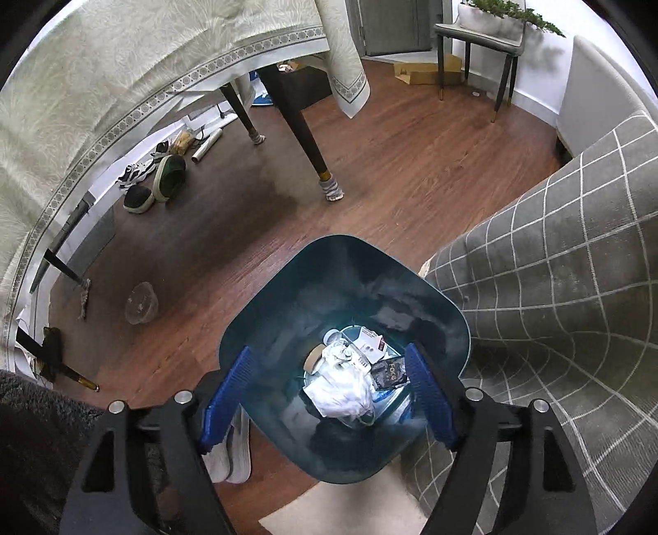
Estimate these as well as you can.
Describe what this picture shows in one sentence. A gripper with blue-tipped jaws is held over a dark bin with some trash in it, standing on a wood floor between a table with a patterned cloth and a grey checked fabric.
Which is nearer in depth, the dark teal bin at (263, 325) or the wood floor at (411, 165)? The dark teal bin
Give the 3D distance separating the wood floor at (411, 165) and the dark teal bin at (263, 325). 69.4 centimeters
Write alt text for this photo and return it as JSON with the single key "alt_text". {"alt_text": "Wide-angle view from a gripper looking down into a dark teal bin of trash on a wood floor, with a cloth-covered table, shoes and a plant on a stool nearby."}
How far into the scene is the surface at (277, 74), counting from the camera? 37.1 centimeters
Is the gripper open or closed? It's open.
